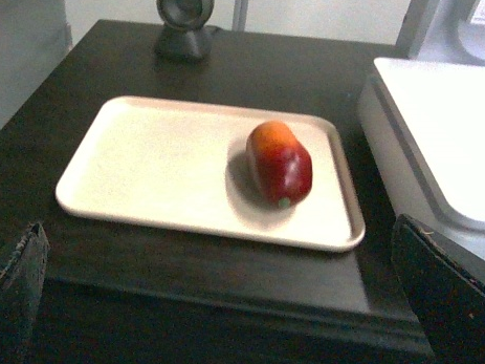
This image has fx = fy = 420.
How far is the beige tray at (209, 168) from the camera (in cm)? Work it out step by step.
Real size ~ 30.2 cm
Opposite edges: (76, 151), (353, 187)
Size in the image = sqrt((353 - 76)**2 + (187 - 151)**2) = 279 px
Distance from the camera = focal length * real size / size in the image = 420 * 30.2 / 279 = 45.5 cm
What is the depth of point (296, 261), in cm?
37.5
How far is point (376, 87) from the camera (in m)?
0.490
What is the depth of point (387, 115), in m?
0.449
